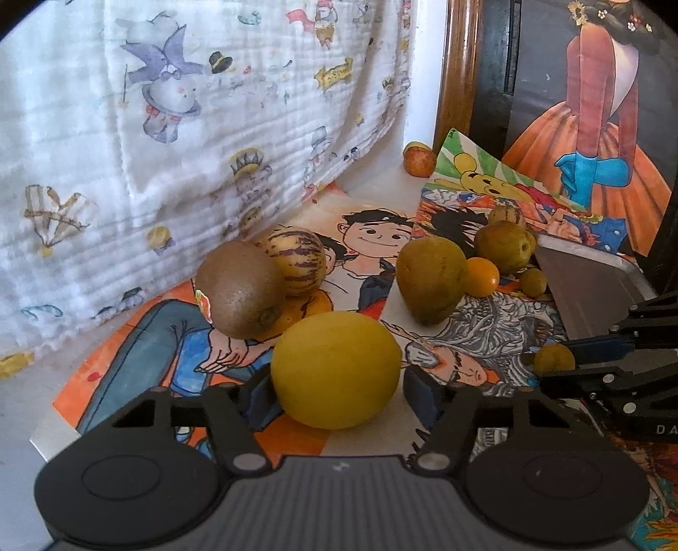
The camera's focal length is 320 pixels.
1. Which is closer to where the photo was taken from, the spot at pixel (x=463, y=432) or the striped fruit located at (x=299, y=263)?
The spot at pixel (x=463, y=432).
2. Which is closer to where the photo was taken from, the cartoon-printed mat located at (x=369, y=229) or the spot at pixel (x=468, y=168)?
The cartoon-printed mat located at (x=369, y=229).
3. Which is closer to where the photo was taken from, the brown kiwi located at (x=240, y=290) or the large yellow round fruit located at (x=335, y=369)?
The large yellow round fruit.
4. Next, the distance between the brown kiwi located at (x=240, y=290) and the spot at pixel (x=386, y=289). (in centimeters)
12.3 centimeters.
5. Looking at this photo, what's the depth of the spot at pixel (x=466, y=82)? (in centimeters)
51.2 centimeters.
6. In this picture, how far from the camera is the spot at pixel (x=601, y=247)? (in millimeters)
354 millimeters.
